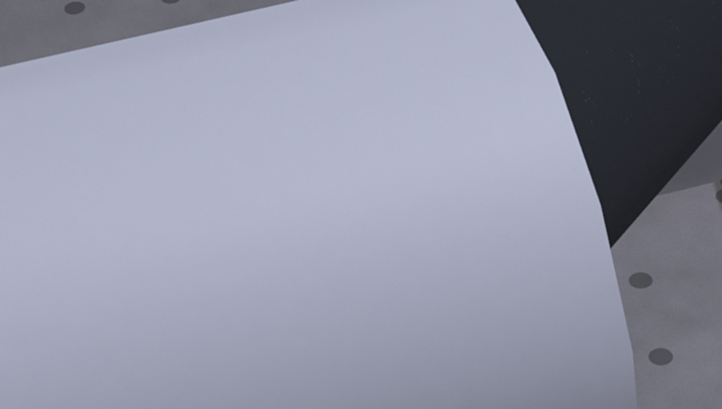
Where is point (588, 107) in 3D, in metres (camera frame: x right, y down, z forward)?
(0.043, -0.018, 0.554)

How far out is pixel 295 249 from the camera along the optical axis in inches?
15.76

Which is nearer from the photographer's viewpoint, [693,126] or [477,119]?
[477,119]

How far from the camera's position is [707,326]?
4.280 feet

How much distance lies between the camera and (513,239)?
0.404 metres

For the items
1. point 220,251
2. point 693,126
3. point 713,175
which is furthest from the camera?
point 713,175

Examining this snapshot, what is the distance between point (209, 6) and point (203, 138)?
1.095 meters

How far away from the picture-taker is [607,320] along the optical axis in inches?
16.02

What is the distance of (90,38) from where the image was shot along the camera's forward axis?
1483 mm

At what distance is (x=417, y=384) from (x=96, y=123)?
0.057 m

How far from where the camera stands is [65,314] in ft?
1.293

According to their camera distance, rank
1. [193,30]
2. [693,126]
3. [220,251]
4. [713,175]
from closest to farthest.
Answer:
[220,251], [193,30], [693,126], [713,175]

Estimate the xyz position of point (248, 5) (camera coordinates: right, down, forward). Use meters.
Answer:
(-0.057, -0.100, 1.496)

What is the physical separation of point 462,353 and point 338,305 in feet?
0.061

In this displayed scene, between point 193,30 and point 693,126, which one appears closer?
point 193,30

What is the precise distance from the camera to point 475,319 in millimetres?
403

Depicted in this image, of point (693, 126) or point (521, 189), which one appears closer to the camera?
point (521, 189)

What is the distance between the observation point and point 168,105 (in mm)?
413

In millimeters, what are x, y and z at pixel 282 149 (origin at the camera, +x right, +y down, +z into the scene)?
(-11, -8, 406)

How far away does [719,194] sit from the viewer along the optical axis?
1369 millimetres

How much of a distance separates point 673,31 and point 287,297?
26.9 cm

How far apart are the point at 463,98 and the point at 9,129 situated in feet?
0.207
